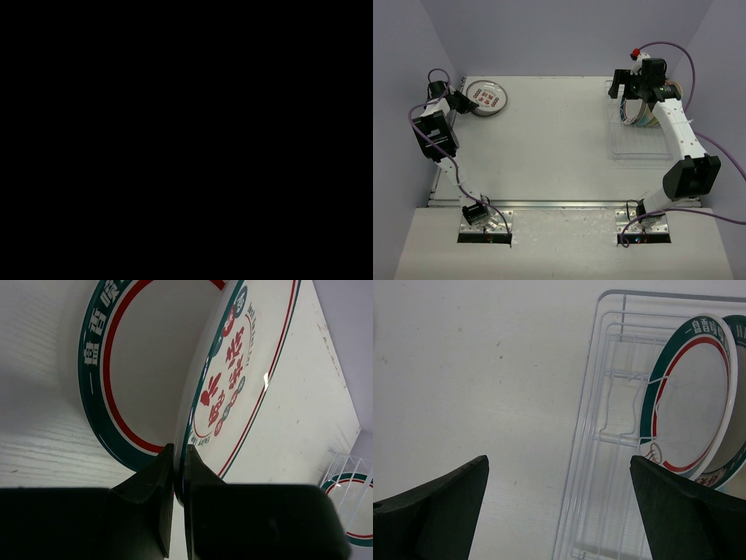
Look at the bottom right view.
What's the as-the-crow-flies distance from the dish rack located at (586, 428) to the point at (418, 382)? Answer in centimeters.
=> about 34.8 centimeters
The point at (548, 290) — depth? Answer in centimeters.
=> about 44.4 centimeters
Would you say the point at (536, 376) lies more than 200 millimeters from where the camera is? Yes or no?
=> yes
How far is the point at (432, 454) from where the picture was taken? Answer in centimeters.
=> about 46.0 centimeters
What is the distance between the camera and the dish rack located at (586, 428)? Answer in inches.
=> about 16.0 inches
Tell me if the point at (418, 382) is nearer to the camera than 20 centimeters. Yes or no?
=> no
